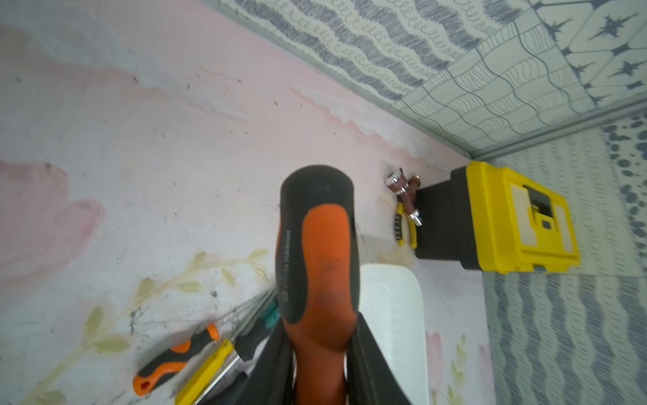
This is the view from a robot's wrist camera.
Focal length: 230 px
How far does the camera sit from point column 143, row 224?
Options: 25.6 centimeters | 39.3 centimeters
25.6 centimeters
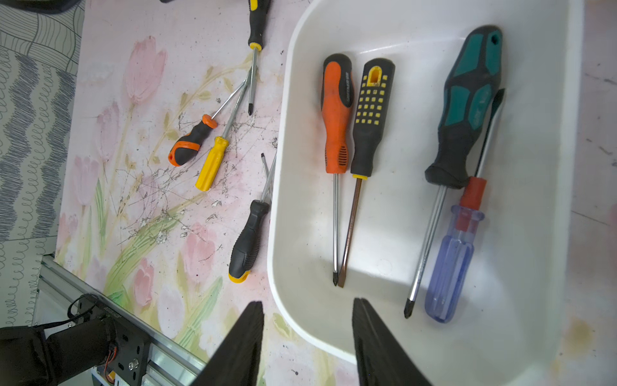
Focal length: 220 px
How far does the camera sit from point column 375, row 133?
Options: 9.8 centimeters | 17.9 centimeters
17.9 centimeters
